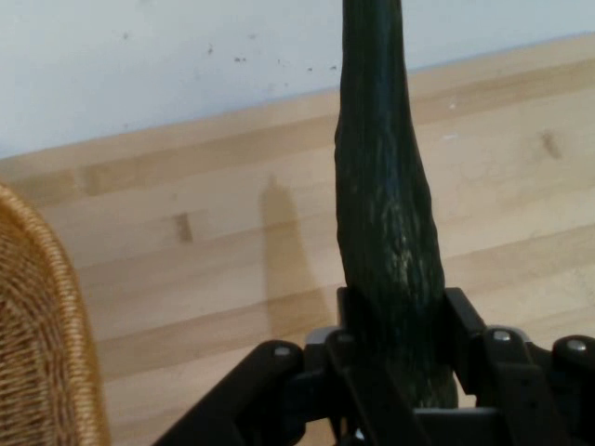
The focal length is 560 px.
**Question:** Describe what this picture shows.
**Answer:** A black gripper holds a dark green cucumber over a light wooden surface, with part of a woven basket at the left and a pale surface behind.

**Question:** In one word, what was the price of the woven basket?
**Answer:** Unknown

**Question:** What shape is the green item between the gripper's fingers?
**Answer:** It is long and roughly cylindrical, narrowing towards the top of the picture.

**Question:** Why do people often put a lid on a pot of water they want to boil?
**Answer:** A lid traps heat, so the water boils sooner.

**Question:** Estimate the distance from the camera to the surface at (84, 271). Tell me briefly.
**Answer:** About 14.3 inches from the camera.

